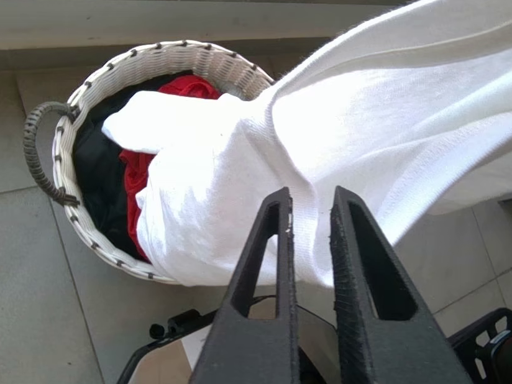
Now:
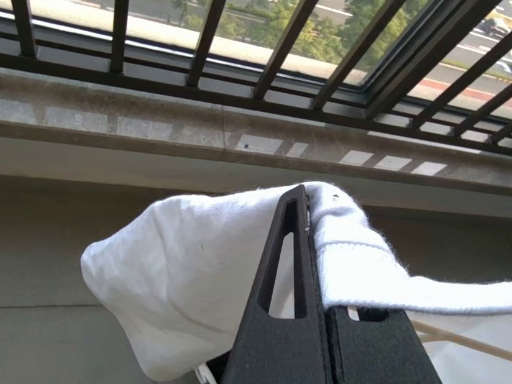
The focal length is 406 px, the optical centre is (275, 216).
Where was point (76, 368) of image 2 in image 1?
out of view
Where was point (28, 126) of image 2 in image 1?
out of view
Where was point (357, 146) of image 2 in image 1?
out of view
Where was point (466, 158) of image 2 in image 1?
out of view
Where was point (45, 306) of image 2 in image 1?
out of view
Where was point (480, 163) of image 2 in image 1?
out of view
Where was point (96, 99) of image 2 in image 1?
out of view
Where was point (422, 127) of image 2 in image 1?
out of view
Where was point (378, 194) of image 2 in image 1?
[270, 22]
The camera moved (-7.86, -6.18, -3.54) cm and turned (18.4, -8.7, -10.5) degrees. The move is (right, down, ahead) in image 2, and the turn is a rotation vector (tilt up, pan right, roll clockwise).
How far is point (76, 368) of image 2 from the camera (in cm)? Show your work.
Match in image 1: out of view, so can't triangulate
Depth by eye ≈ 80.2 cm
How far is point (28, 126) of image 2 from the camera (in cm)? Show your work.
Match in image 1: out of view, so can't triangulate
Depth by eye ≈ 67.0 cm
